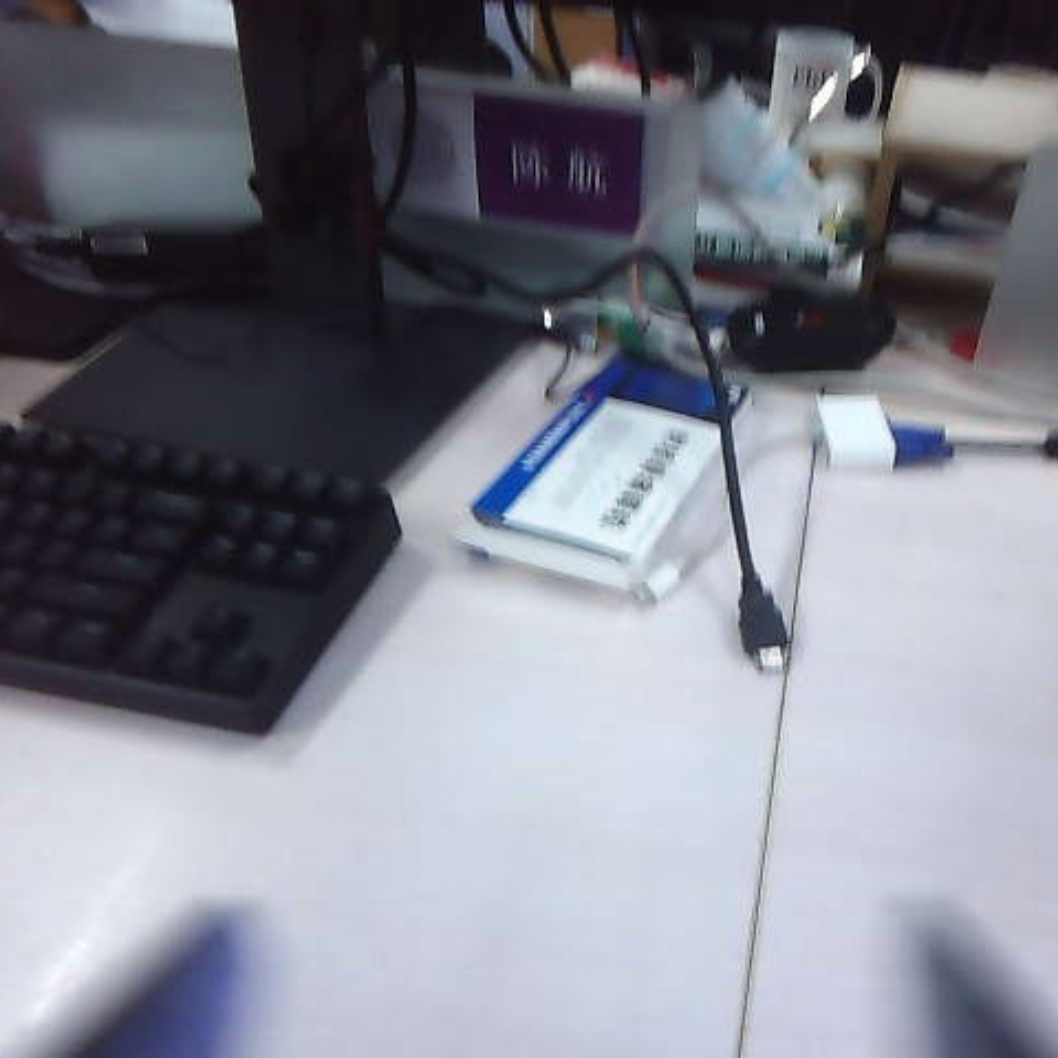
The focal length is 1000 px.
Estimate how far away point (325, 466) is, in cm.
54.8
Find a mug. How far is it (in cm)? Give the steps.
Location: (818, 65)
Edge pixels: (772, 81), (882, 81)
Size in pixels = 882 − 772 = 110 px
True size ≈ 11.0 cm
Depth = focal length × true size / size in pixels = 1000 × 11.0 / 110 = 100.0 cm
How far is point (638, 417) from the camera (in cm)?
58.0
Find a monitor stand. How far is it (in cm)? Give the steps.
Location: (245, 380)
Edge pixels: (71, 377), (467, 396)
Size in pixels = √((467 − 71)² + (396 − 377)²) = 396 px
True size ≈ 23.8 cm
Depth = focal length × true size / size in pixels = 1000 × 23.8 / 396 = 60.1 cm
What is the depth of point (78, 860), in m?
0.360
